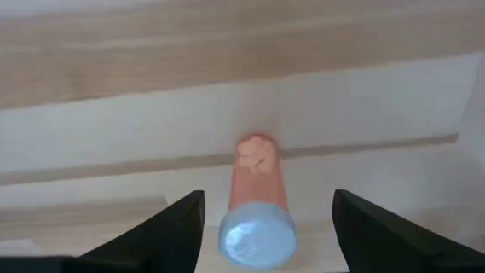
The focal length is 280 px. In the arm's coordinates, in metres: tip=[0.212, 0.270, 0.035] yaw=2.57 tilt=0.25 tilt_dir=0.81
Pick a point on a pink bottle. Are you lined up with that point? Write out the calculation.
Pink bottle: pixel (256, 235)
Spot straight below the gripper: (269, 200)
Offset right in the image ~ -0.005 m
Offset up in the image ~ 0.004 m
Image right, in the arm's axes = (cos(yaw), sin(yaw)) = (cos(2.57), sin(2.57)) = (-0.841, 0.541)
Image up, in the arm's axes = (-sin(yaw), cos(yaw)) = (-0.541, -0.841)
Move = offset right * image right + offset up * image up = -0.005 * (-0.841, 0.541) + 0.004 * (-0.541, -0.841) = (0.002, -0.006) m
Target = tip + move = (0.212, 0.270) + (0.002, -0.006) = (0.214, 0.264) m
Length of the move = sqrt(0.002**2 + (-0.006)**2) = 0.006 m
Lined up (within 0.02 m)? 0.006 < 0.02, so yes
